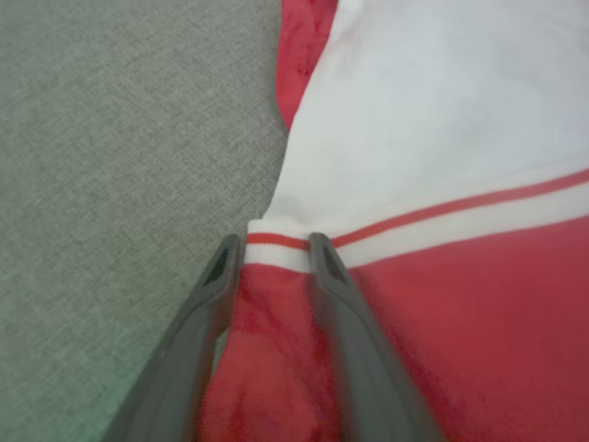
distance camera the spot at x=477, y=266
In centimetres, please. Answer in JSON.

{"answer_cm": 10.1}

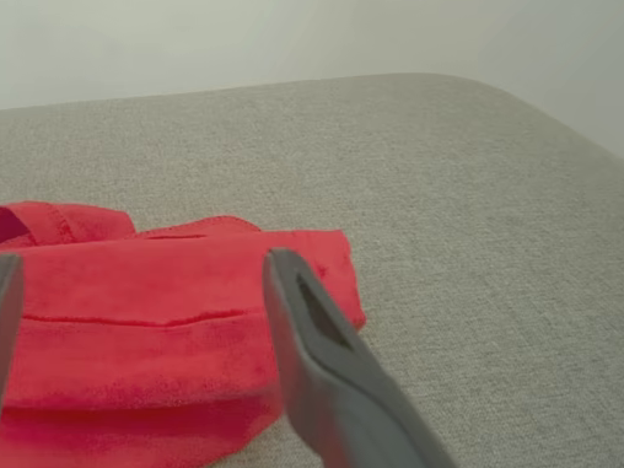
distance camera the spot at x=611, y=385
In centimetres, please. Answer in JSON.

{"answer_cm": 24.1}

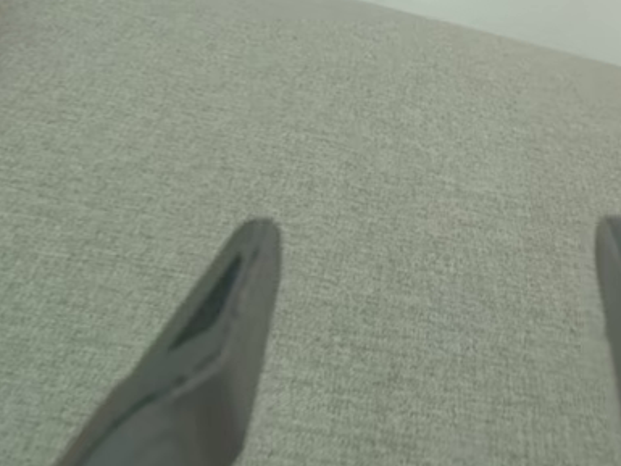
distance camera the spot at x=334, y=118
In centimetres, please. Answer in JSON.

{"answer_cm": 30.5}

